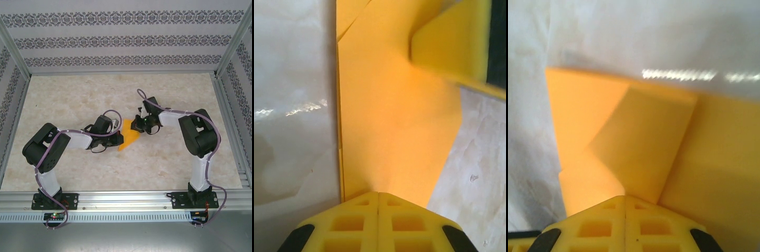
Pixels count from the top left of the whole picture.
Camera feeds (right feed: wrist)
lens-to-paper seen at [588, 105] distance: 9.0 centimeters
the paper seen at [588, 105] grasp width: 4.9 centimeters
